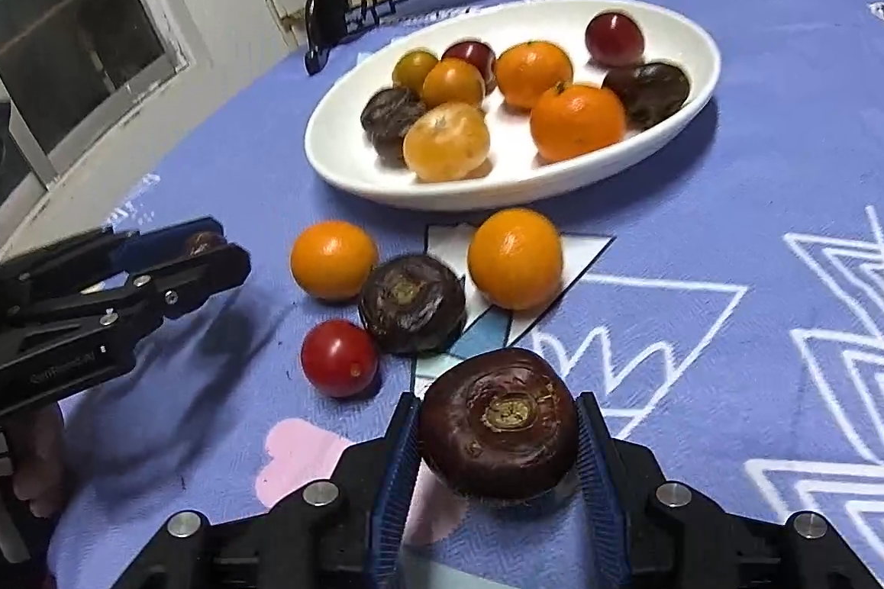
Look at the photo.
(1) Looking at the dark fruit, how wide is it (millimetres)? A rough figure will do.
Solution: 41 mm
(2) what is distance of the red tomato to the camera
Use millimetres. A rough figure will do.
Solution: 156 mm
